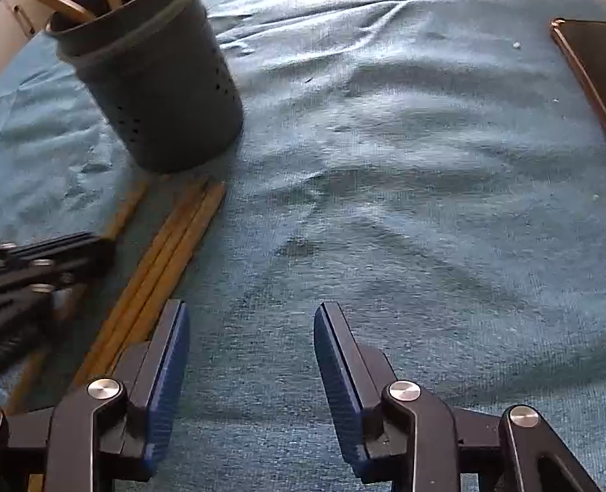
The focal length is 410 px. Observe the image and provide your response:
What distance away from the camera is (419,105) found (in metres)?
0.21

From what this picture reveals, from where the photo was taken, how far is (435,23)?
0.25m

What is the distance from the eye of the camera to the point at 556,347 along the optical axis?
0.13 m

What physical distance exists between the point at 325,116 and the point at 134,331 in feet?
0.49

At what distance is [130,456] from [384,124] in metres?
0.19

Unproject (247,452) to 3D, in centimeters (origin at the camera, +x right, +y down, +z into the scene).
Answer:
(-1.8, 7.5, 13.3)

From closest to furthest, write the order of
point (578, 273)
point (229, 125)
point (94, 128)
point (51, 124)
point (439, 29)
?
point (578, 273), point (229, 125), point (439, 29), point (94, 128), point (51, 124)

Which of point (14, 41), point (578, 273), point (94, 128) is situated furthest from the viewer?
point (14, 41)

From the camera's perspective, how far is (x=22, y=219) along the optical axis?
23.0cm

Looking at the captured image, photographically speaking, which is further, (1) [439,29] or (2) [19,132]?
(2) [19,132]

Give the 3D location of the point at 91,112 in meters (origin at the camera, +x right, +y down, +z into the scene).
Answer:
(-0.166, -0.104, 0.281)

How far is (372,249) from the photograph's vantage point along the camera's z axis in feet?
0.55

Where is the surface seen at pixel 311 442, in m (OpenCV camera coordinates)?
(0.005, 0.068, 0.132)

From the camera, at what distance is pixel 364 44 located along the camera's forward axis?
24.8cm

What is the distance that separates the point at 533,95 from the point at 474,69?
0.131 feet

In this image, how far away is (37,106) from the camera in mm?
319

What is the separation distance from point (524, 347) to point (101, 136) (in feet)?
0.92

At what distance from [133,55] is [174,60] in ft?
0.07

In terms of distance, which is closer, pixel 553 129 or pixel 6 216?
pixel 553 129

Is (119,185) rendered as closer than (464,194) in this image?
No

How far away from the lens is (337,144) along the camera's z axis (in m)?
0.20

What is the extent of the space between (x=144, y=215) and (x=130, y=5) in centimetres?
11.0

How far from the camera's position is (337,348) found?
9.8 centimetres
